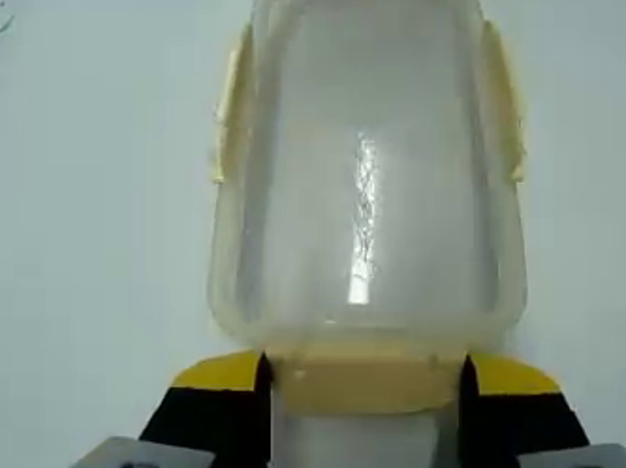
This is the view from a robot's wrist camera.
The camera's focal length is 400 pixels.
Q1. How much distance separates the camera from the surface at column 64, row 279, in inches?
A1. approx. 7.2 inches

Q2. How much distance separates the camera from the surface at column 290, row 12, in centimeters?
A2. approx. 16.6 centimeters

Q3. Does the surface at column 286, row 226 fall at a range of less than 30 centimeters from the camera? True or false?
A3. true

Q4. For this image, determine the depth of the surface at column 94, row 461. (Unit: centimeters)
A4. approx. 6.0 centimeters

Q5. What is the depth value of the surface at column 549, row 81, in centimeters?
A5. approx. 16.4 centimeters

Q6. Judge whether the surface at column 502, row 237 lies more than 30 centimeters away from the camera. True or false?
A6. false

